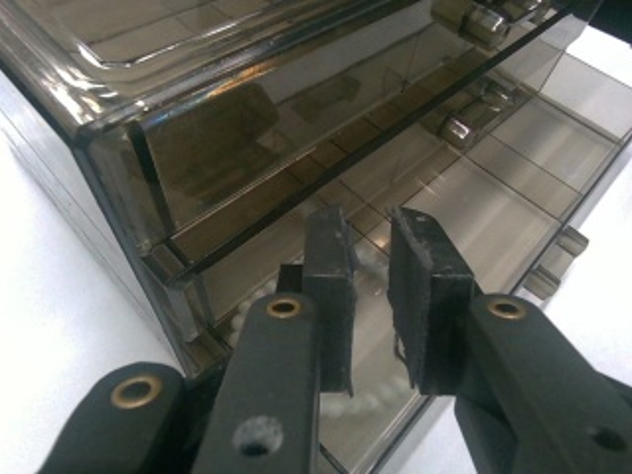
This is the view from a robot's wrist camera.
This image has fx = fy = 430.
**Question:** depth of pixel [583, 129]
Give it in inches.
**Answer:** The camera sees pixel [583, 129] at a depth of 8.9in.

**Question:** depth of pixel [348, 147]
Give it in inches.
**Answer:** The camera sees pixel [348, 147] at a depth of 4.2in.

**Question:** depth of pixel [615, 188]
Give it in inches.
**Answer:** The camera sees pixel [615, 188] at a depth of 8.2in.

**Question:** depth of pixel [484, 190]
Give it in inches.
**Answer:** The camera sees pixel [484, 190] at a depth of 7.7in.

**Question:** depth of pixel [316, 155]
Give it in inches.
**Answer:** The camera sees pixel [316, 155] at a depth of 4.0in.

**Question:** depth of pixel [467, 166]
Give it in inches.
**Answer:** The camera sees pixel [467, 166] at a depth of 8.0in.

